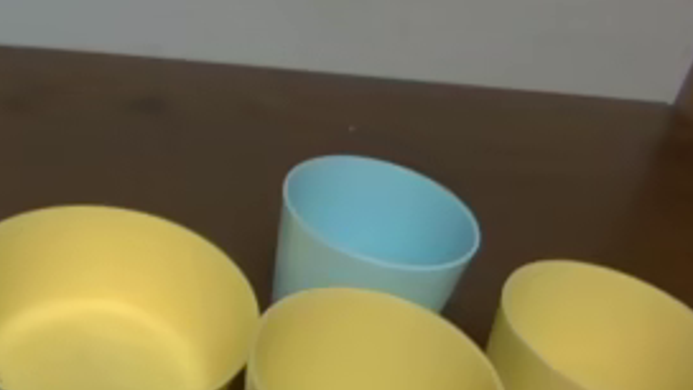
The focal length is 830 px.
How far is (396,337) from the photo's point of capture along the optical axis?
28.0cm

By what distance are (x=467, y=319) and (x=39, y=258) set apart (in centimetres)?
21.0

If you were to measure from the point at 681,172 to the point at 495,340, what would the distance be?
40.1 cm

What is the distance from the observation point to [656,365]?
1.071 ft

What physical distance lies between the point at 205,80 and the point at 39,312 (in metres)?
0.29

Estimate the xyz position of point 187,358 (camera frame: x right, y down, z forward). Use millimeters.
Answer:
(-68, 69, 345)

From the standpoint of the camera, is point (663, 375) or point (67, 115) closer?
point (663, 375)

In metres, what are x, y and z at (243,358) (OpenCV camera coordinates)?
(-0.039, 0.061, 0.308)

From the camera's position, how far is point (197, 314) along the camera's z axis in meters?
0.35

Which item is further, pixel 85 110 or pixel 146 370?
pixel 85 110

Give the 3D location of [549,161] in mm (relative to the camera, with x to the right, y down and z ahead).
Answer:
(134, -23, 604)

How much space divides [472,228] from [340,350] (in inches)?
3.01

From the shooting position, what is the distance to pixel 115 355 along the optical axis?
33.7 cm

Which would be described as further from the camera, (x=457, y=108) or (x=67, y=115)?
(x=457, y=108)

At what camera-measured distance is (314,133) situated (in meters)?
0.56

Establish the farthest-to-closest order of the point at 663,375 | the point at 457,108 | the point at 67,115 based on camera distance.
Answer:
the point at 457,108
the point at 67,115
the point at 663,375

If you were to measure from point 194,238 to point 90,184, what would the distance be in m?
0.12

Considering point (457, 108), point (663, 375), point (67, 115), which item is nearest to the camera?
point (663, 375)

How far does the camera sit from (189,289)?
0.35 m

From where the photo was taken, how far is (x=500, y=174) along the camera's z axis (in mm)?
571

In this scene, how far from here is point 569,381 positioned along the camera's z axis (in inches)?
10.59

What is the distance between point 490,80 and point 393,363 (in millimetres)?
438

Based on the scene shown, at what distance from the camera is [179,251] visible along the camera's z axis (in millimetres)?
346
